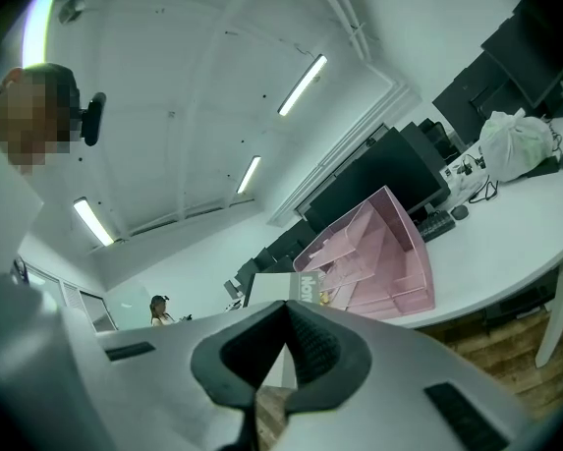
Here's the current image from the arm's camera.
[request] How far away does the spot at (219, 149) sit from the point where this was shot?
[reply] around 2.70 m
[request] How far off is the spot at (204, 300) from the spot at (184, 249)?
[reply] around 1.29 m
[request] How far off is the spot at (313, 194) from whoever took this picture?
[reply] around 3.89 m
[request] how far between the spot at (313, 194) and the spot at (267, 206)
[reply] around 1.59 m
